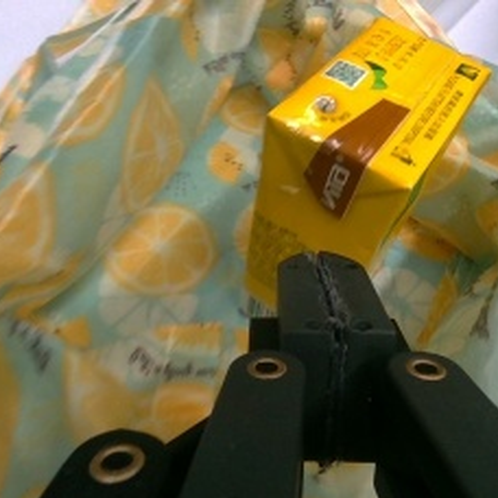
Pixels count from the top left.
Input: How much does the yellow carton measure along its longest side? (Unit: cm) Round it. Digits only.
Output: 12
Input: Could you tell me the width of the yellow carton? (Unit: cm) Round it. Digits only.
Output: 5
Input: nearer the camera? the lemon-print cloth or the yellow carton
Output: lemon-print cloth
Input: Estimate the true distance between the lemon-print cloth at (44, 344) and the yellow carton at (361, 129). (Unit: cm) Round it. Digits only.
Output: 10
